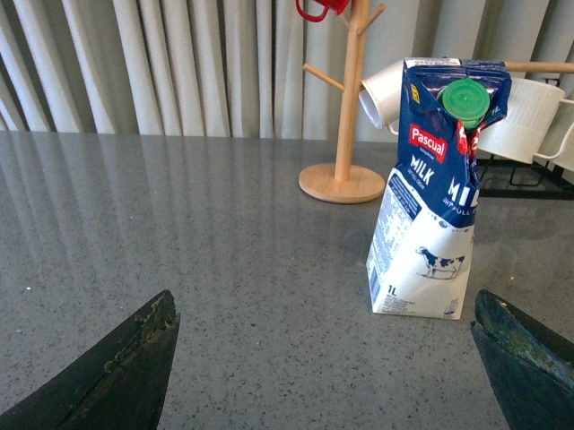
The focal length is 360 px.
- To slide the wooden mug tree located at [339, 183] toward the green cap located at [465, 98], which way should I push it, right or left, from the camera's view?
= right
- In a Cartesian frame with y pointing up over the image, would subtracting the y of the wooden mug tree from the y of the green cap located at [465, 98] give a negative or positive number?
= positive
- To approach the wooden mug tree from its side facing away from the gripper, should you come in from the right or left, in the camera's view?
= right
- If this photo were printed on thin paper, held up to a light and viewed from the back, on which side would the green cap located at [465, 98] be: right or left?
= left
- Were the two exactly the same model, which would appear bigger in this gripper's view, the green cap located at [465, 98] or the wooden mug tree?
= the green cap
